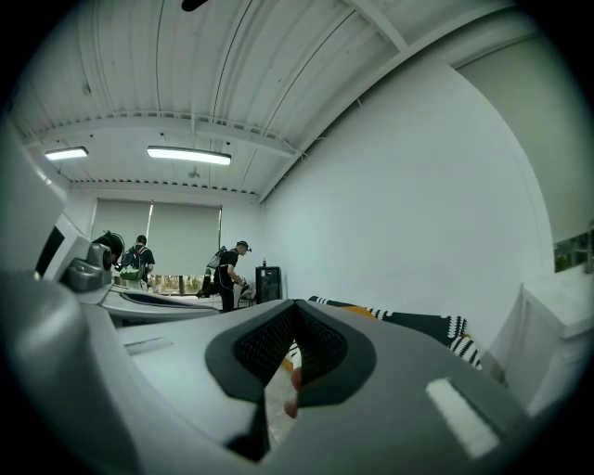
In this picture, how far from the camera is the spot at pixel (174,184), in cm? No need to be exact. 250 cm
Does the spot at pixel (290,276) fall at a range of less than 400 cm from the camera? yes
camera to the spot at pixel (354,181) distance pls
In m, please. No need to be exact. 1.28 m
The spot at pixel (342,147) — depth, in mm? 1406 mm
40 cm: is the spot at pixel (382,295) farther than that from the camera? yes
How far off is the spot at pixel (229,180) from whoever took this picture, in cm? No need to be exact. 274 cm
